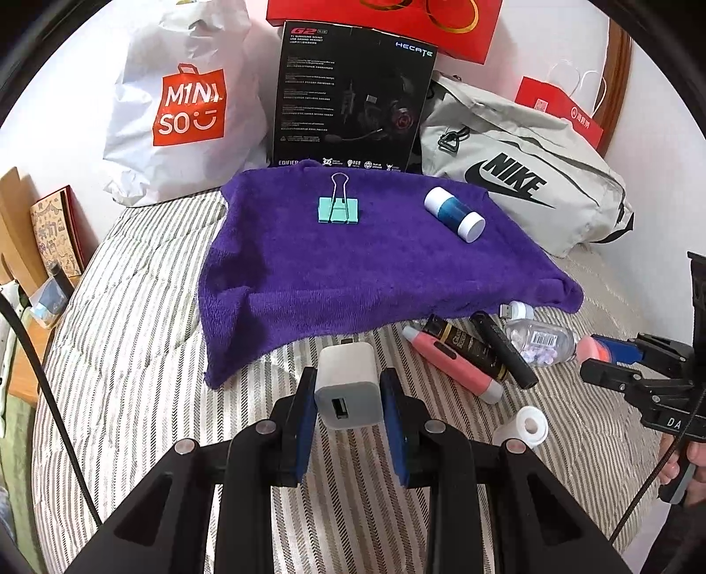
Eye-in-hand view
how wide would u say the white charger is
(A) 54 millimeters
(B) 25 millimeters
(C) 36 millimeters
B
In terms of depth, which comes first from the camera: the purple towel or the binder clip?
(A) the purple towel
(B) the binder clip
A
